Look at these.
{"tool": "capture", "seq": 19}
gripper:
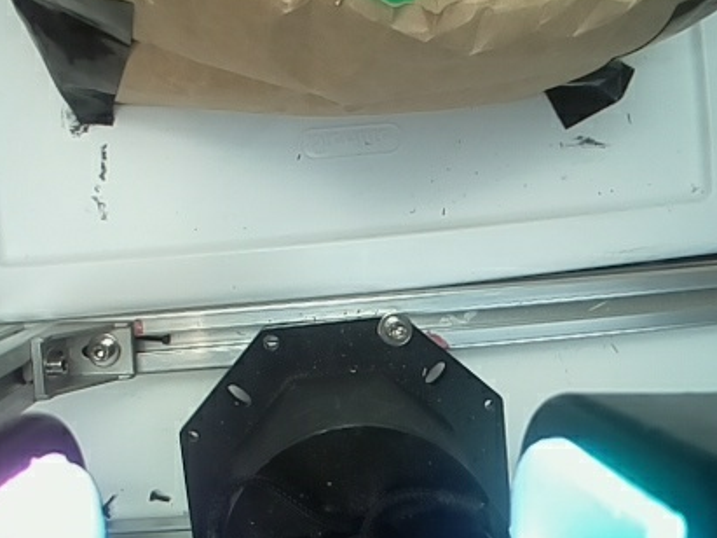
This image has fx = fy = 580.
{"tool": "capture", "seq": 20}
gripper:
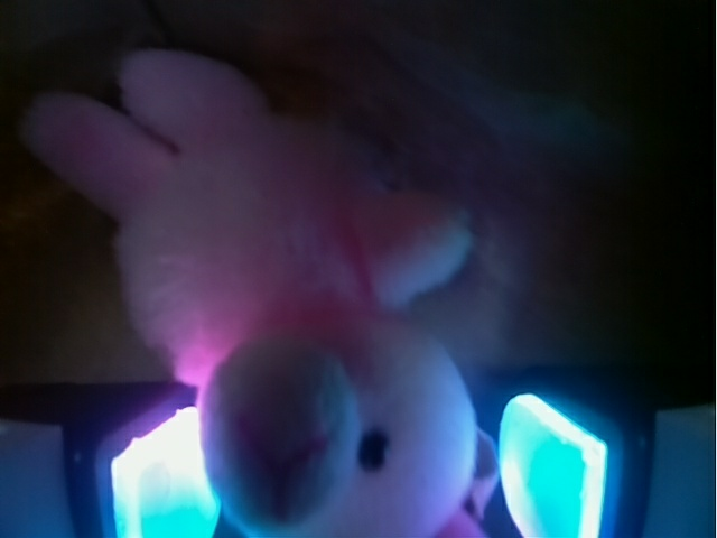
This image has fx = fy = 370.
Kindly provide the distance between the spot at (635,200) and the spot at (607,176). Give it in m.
0.010 meters

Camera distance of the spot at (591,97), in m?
0.087 meters

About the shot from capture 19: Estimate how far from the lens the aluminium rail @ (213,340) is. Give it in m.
0.295 meters

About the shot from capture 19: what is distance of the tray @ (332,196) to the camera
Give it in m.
0.287 meters

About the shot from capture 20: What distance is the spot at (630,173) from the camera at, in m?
0.087 meters

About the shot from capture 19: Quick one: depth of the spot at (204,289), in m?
0.286 meters

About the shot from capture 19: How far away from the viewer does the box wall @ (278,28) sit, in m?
0.160 meters

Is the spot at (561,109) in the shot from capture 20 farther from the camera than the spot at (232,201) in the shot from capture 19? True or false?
false

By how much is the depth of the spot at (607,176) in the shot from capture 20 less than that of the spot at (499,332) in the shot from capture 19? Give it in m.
0.218 meters

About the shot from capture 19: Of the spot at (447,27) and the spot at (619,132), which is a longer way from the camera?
the spot at (619,132)

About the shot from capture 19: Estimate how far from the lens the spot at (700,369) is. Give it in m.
0.326 meters

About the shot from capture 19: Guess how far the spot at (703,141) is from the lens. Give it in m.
0.305 meters

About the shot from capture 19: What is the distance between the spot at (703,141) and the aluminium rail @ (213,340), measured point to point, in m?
0.273 meters

